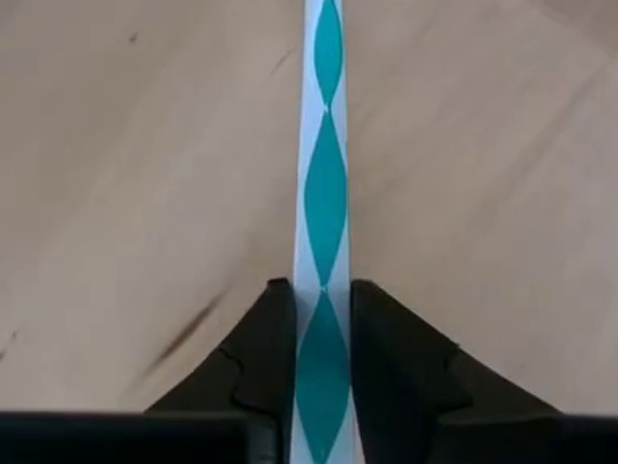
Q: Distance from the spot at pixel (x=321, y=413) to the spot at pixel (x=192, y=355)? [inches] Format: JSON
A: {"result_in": 2.2}
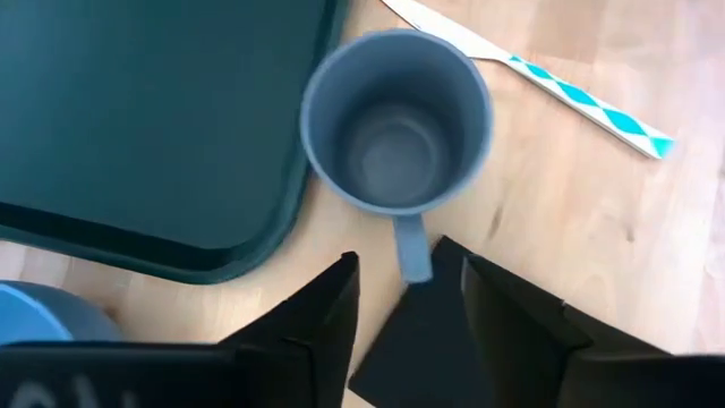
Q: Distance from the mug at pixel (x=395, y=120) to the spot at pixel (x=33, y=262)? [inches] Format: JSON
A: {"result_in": 10.8}
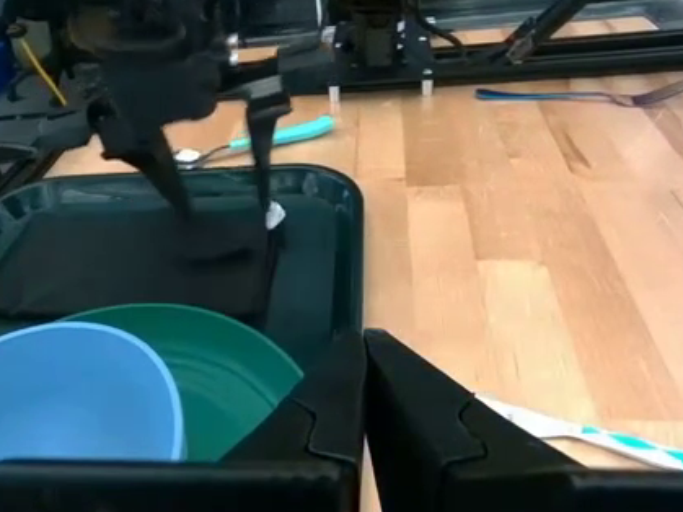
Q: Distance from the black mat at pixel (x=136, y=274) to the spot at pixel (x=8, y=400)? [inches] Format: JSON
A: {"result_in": 5.9}
